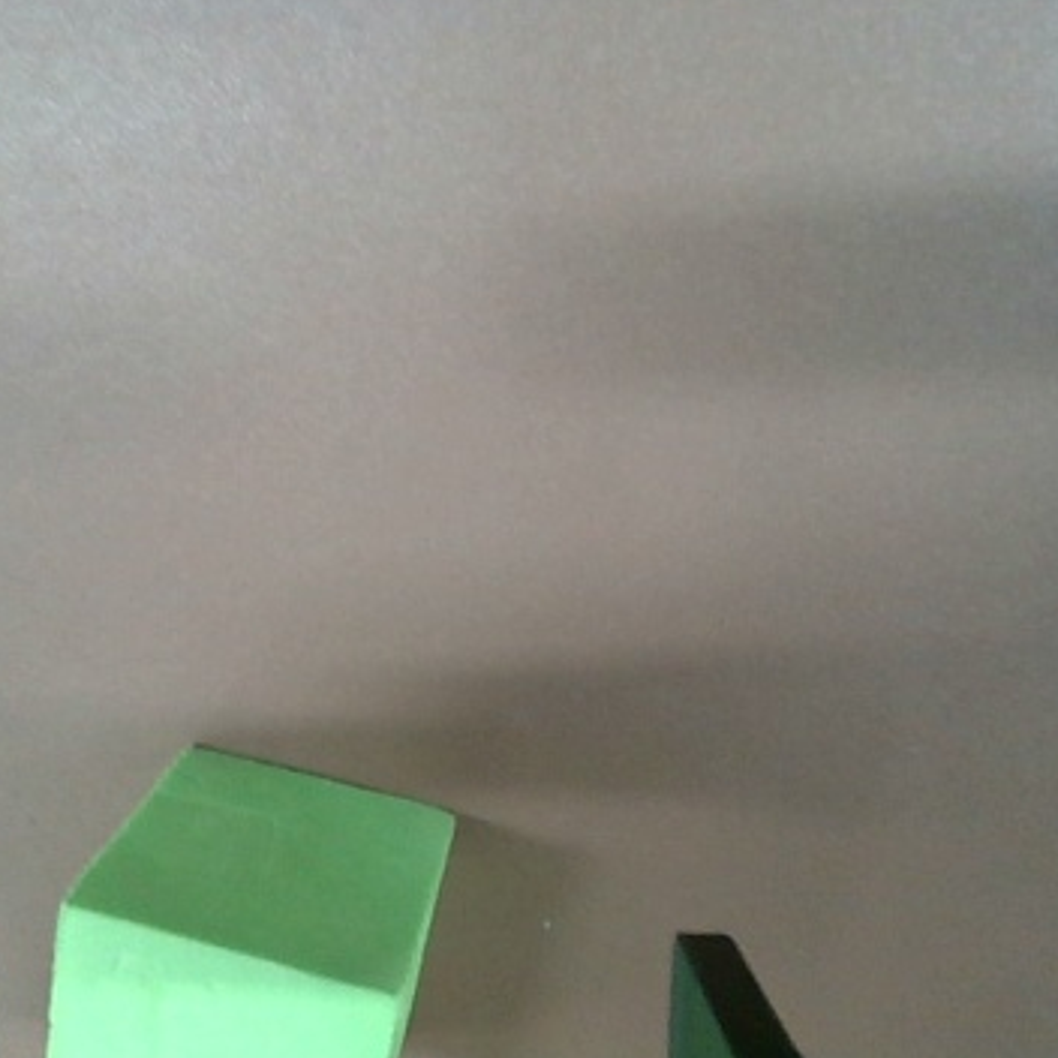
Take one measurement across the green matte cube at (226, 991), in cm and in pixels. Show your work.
True span ~ 6.0 cm
Endpoints: (56, 946), (401, 1039)
Span in pixels = sqrt((401 - 56)**2 + (1039 - 946)**2) = 357 px
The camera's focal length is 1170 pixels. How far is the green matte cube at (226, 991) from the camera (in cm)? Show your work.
Depth = focal length * true span / span in pixels = 1170 * 6.0 / 357 = 19.7 cm
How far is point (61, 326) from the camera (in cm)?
22.3
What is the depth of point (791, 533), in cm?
21.8
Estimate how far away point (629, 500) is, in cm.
22.0
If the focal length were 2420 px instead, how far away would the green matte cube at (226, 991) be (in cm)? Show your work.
Depth = focal length * true span / span in pixels = 2420 * 6.0 / 357 = 40.7 cm
